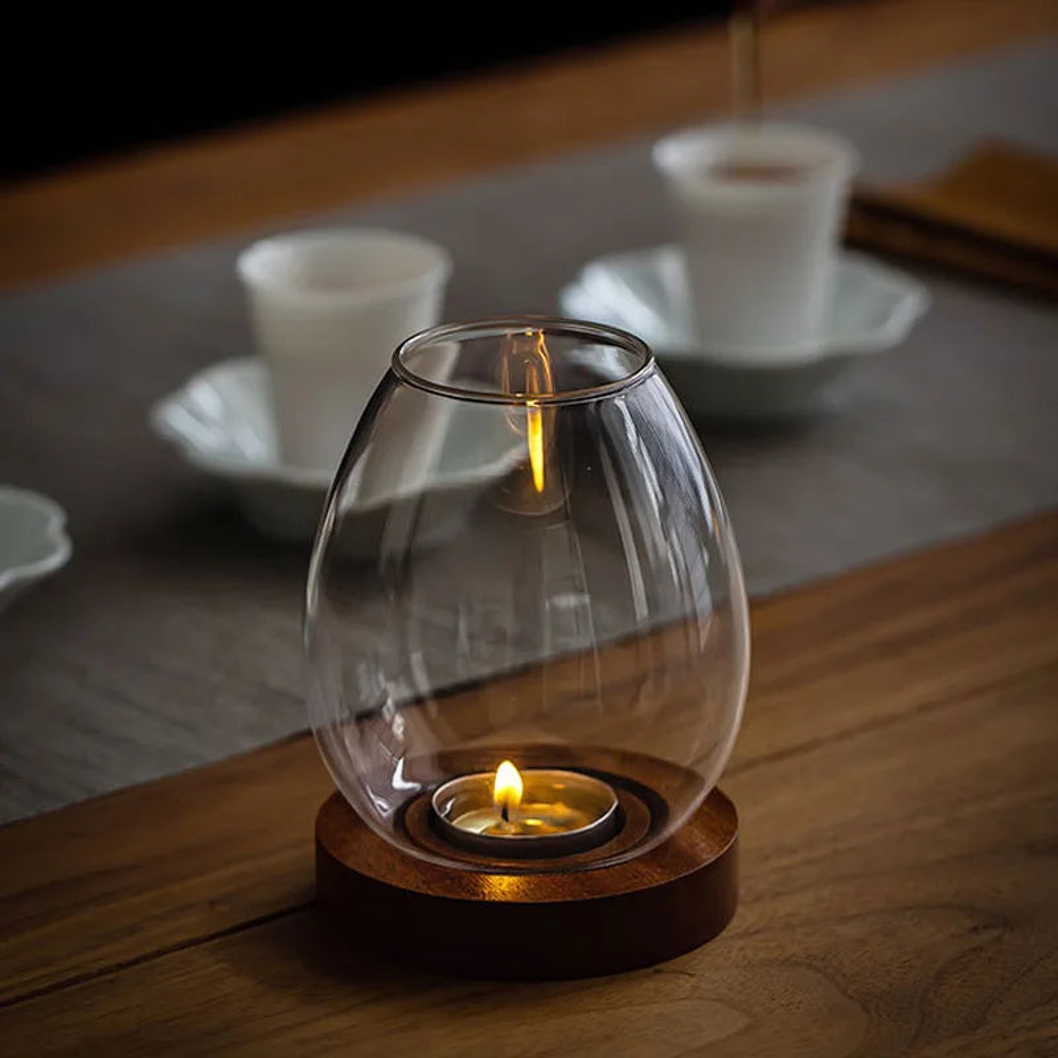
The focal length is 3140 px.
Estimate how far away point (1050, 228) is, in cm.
109.8
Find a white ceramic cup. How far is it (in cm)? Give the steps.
Location: (336, 325)
Edge pixels: (283, 460), (376, 230)
Size in pixels = sqrt((376 - 283)**2 + (460 - 230)**2) = 248 px
True size ~ 6.9 cm
Distance = focal length * true size / size in pixels = 3140 * 6.9 / 248 = 87.4 cm
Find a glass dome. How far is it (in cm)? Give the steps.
Location: (527, 603)
Edge pixels: (523, 322), (527, 869)
Size in pixels = sqrt((527 - 523)**2 + (869 - 322)**2) = 547 px
True size ~ 11.5 cm
Distance = focal length * true size / size in pixels = 3140 * 11.5 / 547 = 66.0 cm
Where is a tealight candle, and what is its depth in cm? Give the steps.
Location: (525, 812)
Edge pixels: (434, 811), (616, 812)
Size in pixels = sqrt((616 - 434)**2 + (812 - 811)**2) = 182 px
True size ~ 3.9 cm
Distance = focal length * true size / size in pixels = 3140 * 3.9 / 182 = 67.3 cm
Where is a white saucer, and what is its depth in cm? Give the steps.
Location: (745, 372)
Edge pixels: (562, 311), (898, 343)
Size in pixels = sqrt((898 - 562)**2 + (343 - 311)**2) = 338 px
True size ~ 10.6 cm
Distance = focal length * true size / size in pixels = 3140 * 10.6 / 338 = 98.5 cm
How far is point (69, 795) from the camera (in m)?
0.73
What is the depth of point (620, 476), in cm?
64.5
